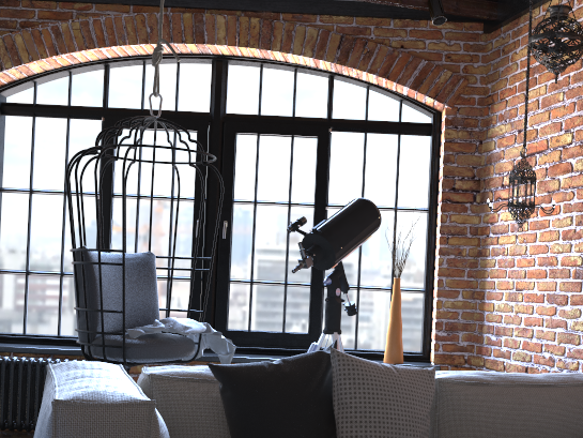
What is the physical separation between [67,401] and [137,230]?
12.5 feet

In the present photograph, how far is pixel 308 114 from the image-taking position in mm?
44264

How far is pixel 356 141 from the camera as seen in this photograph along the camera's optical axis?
44036 millimetres

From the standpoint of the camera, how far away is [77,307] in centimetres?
438

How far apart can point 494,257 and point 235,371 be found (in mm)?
2835

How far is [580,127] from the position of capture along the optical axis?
4.76 meters

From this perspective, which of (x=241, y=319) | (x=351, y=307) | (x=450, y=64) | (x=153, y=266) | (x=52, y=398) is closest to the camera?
(x=52, y=398)

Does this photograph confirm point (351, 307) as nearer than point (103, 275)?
No

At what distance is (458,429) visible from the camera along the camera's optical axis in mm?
3429

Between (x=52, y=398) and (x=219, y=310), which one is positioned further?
(x=219, y=310)

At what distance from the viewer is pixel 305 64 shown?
6.14m

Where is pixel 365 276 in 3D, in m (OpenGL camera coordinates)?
(3.40, -2.66, -43.51)

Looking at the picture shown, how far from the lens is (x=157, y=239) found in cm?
4361

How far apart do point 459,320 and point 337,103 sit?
128ft

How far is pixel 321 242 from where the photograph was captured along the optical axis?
492 cm

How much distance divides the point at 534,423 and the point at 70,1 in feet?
13.2

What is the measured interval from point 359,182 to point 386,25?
38.0 meters

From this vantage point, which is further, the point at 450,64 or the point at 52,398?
the point at 450,64

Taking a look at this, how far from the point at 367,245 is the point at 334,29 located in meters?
37.9

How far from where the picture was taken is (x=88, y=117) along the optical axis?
6.29 metres

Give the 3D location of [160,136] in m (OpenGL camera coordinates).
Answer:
(-5.87, 3.69, -43.93)

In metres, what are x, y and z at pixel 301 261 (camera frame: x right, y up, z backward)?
(0.05, -0.22, -4.87)

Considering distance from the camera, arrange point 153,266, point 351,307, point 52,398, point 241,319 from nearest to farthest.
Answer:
point 52,398 < point 153,266 < point 351,307 < point 241,319
